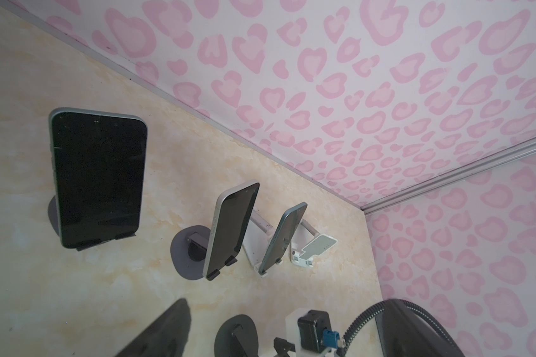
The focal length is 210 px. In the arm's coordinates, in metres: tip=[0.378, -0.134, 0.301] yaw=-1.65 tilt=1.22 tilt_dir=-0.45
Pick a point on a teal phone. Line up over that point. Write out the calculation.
Teal phone: pixel (292, 215)
Going straight down, the gripper lands at: (125, 331)
Error right in the picture: about 0.163 m
Error up in the picture: about 0.159 m
Picture right, in the arm's axes = (cos(yaw), sin(yaw)) = (cos(-1.65), sin(-1.65)) = (-0.079, -0.997)
Picture up, in the arm's axes = (-sin(yaw), cos(yaw)) = (0.997, -0.079)
Move = error right * picture right + error up * picture up = 0.163 * (-0.079, -0.997) + 0.159 * (0.997, -0.079) = (0.146, -0.175) m
New position = tip + move = (0.378, -0.134) + (0.146, -0.175) = (0.524, -0.309) m
Length of the move = sqrt(0.146^2 + (-0.175)^2) = 0.228 m
Lined up already (within 0.02 m)? 0.228 >= 0.02, so no
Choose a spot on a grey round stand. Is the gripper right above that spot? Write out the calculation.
Grey round stand: pixel (189, 268)
Going straight down, the gripper lands at: (125, 331)
Error right in the picture: about 0.060 m
Error up in the picture: about 0.084 m
Picture right, in the arm's axes = (cos(yaw), sin(yaw)) = (cos(-1.65), sin(-1.65)) = (-0.079, -0.997)
Picture up, in the arm's axes = (-sin(yaw), cos(yaw)) = (0.997, -0.079)
Move = error right * picture right + error up * picture up = 0.060 * (-0.079, -0.997) + 0.084 * (0.997, -0.079) = (0.079, -0.066) m
New position = tip + move = (0.378, -0.134) + (0.079, -0.066) = (0.457, -0.200) m
Length of the move = sqrt(0.079^2 + (-0.066)^2) = 0.103 m
Lined up (within 0.02 m)? 0.103 >= 0.02, so no
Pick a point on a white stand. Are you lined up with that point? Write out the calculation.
White stand: pixel (311, 243)
Going straight down, the gripper lands at: (125, 331)
Error right in the picture: about 0.288 m
Error up in the picture: about 0.162 m
Picture right, in the arm's axes = (cos(yaw), sin(yaw)) = (cos(-1.65), sin(-1.65)) = (-0.079, -0.997)
Picture up, in the arm's axes = (-sin(yaw), cos(yaw)) = (0.997, -0.079)
Move = error right * picture right + error up * picture up = 0.288 * (-0.079, -0.997) + 0.162 * (0.997, -0.079) = (0.139, -0.300) m
New position = tip + move = (0.378, -0.134) + (0.139, -0.300) = (0.517, -0.434) m
Length of the move = sqrt(0.139^2 + (-0.300)^2) = 0.331 m
Lined up (within 0.02 m)? 0.331 >= 0.02, so no
